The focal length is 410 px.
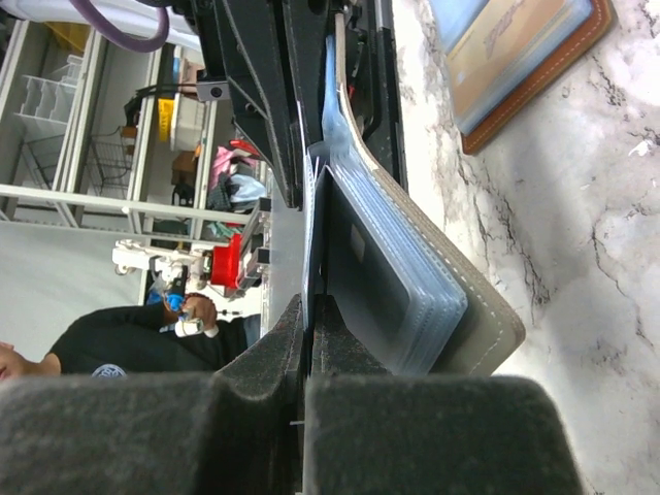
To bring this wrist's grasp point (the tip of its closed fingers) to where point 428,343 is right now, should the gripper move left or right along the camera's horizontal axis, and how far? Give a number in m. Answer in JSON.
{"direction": "right", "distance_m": 0.030}

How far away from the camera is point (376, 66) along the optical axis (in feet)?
1.36

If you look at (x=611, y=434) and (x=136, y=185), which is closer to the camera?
(x=611, y=434)

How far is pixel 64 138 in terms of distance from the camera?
203.5cm

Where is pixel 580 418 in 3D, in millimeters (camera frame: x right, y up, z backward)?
(109, -74, -176)

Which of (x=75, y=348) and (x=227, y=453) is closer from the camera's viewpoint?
(x=227, y=453)

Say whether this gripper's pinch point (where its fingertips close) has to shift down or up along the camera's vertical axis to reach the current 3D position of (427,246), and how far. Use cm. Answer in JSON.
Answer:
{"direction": "up", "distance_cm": 2.0}

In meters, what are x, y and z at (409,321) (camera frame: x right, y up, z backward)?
(0.020, -0.018, -0.104)

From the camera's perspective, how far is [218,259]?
1.09 m

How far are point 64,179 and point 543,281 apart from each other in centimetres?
234.5

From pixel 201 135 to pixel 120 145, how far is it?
0.43m

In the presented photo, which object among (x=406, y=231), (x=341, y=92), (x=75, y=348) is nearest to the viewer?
(x=406, y=231)

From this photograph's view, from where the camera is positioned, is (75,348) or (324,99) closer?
(324,99)

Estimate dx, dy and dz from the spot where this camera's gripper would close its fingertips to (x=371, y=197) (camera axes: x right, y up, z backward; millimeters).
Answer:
(17, 35, 30)

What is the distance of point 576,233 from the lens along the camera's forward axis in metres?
0.18

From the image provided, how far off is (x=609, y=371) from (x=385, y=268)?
0.12 metres

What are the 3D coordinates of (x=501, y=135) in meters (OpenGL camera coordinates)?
(0.100, 0.068, -0.238)

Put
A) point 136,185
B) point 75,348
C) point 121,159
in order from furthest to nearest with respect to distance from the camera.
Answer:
point 121,159 → point 136,185 → point 75,348

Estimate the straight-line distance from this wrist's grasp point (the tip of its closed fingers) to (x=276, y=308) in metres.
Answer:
0.60

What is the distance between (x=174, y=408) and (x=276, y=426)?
2.3 centimetres

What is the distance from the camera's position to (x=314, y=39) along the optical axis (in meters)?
0.16

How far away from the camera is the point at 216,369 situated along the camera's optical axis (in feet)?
3.70

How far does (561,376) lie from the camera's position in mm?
186

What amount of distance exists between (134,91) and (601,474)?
262.5 centimetres

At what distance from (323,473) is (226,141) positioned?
2.57 metres

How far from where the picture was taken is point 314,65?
0.16m

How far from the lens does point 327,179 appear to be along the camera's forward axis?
12.6 centimetres
